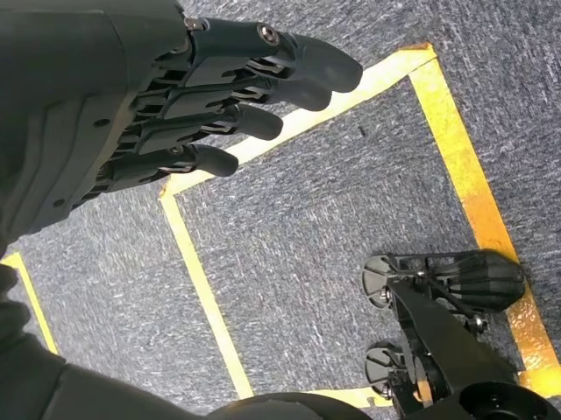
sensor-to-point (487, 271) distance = 46 cm
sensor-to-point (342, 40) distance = 48 cm
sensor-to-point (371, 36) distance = 46 cm
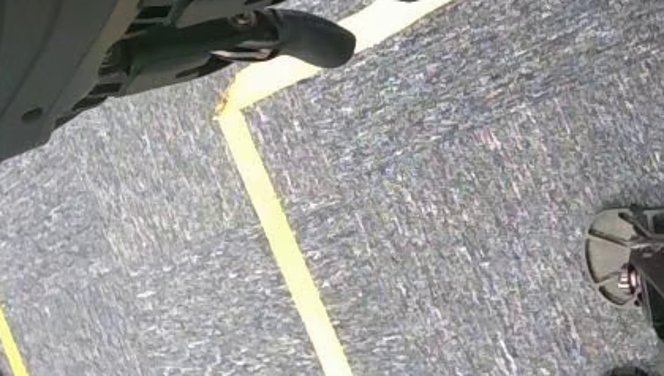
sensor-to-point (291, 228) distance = 66 cm
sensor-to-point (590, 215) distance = 51 cm
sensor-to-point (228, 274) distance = 72 cm
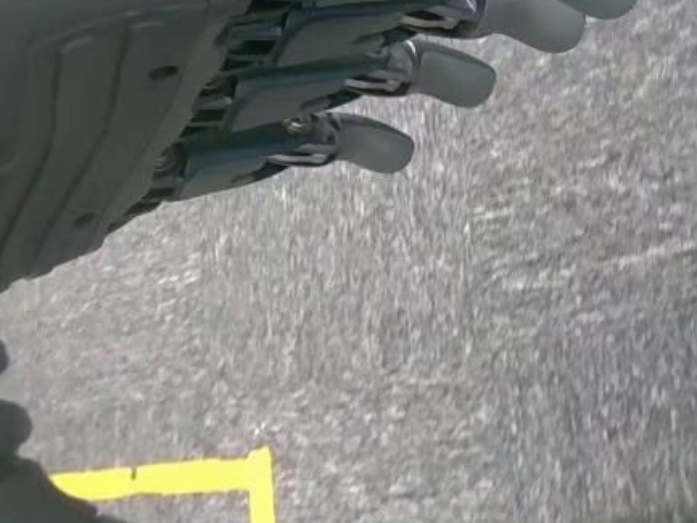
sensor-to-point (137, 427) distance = 81 cm
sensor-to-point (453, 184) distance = 59 cm
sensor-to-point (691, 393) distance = 45 cm
